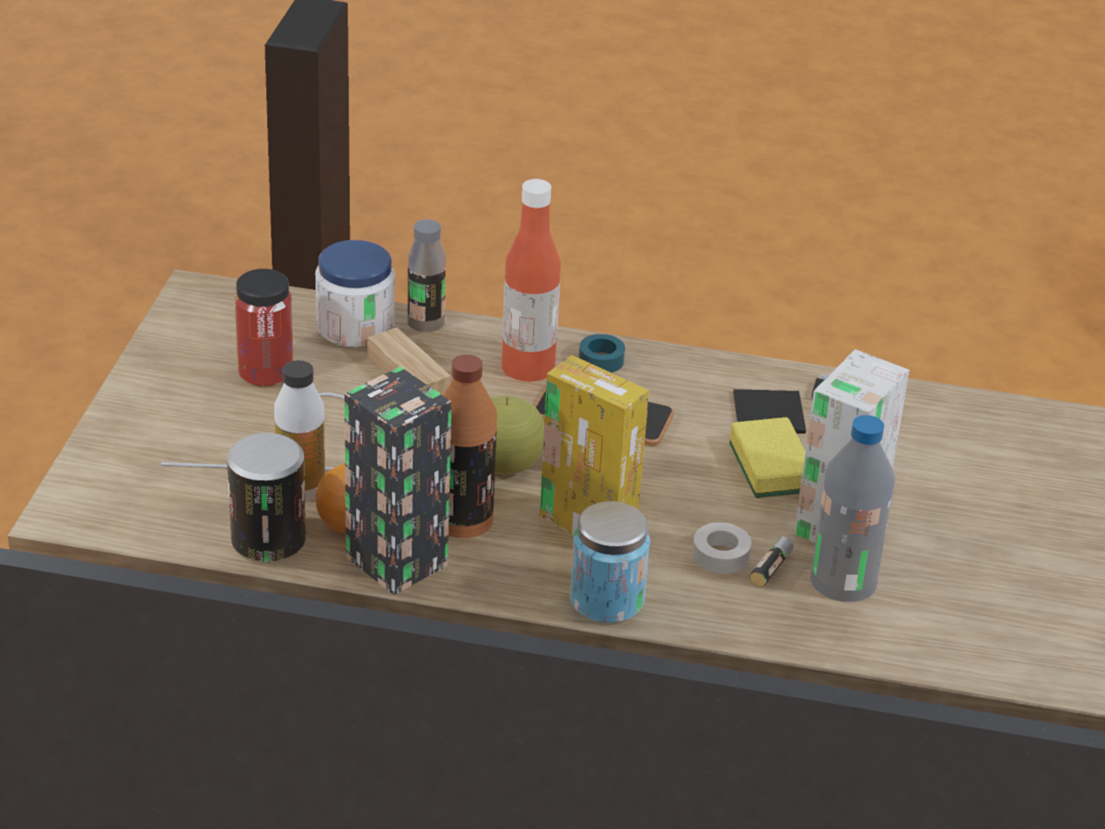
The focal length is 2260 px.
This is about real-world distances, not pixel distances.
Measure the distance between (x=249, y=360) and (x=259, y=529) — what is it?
0.986 feet

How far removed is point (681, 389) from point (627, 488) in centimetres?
29.8

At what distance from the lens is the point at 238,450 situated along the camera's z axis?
7.167 feet

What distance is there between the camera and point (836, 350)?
4061 millimetres

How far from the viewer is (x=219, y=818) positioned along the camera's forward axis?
2.042 metres

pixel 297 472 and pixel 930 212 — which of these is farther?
pixel 930 212

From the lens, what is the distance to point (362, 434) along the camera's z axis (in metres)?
2.118

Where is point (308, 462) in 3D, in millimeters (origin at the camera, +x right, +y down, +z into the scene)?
(-246, 49, 2272)

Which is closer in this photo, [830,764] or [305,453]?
[830,764]

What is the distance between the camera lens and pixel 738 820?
191.6cm

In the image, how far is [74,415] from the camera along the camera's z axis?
3.801m

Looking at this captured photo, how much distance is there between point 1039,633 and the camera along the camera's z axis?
2189mm

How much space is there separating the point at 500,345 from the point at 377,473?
17.76 inches

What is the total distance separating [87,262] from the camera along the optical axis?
13.731ft

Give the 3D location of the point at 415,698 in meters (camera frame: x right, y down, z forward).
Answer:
(-0.116, 0.240, 1.907)

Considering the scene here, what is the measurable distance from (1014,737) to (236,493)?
0.793 meters
